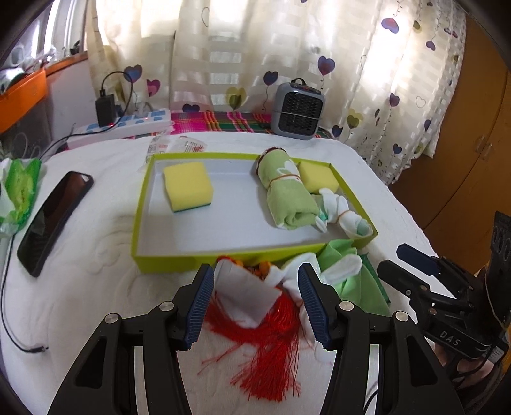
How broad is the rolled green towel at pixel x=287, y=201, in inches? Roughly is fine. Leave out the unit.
2
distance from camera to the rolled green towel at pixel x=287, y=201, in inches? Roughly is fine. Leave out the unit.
8
